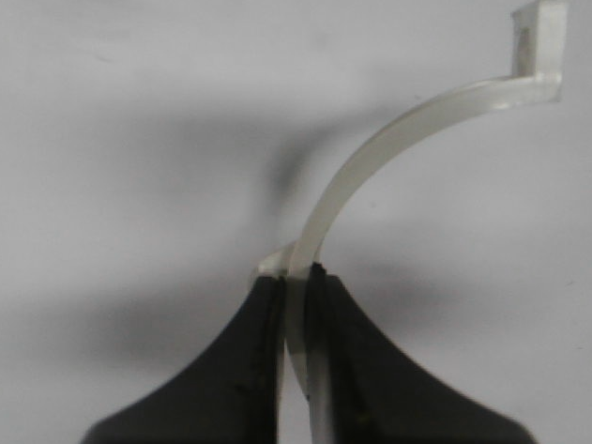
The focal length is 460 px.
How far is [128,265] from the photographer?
17.4cm

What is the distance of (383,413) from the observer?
0.209 feet

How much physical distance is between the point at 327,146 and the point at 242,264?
5.9 cm

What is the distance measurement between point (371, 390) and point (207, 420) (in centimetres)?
2.5

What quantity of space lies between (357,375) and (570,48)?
20.3 centimetres

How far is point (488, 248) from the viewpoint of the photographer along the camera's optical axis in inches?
8.18

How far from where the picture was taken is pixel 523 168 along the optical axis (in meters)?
0.21

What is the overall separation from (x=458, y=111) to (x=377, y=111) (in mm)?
75

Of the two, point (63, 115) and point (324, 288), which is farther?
point (63, 115)

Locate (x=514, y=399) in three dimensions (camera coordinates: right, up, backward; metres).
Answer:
(0.102, -0.082, -0.220)

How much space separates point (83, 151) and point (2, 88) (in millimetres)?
33

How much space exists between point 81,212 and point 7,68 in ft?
0.18

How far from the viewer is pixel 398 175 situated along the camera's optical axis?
0.19 m

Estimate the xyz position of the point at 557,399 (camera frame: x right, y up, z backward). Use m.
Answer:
(0.125, -0.085, -0.226)

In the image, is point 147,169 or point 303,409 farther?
point 303,409

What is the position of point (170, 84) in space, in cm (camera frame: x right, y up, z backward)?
(-4.7, 5.1, -17.0)

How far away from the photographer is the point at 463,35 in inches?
7.66

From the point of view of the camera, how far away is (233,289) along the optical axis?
184 mm

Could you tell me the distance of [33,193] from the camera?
0.540ft

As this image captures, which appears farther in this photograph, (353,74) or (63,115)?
(353,74)

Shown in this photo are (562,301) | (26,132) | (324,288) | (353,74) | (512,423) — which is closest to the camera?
(512,423)

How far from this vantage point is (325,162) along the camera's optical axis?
0.19m

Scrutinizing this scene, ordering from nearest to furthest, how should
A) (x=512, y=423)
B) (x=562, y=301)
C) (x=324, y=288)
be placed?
(x=512, y=423), (x=324, y=288), (x=562, y=301)
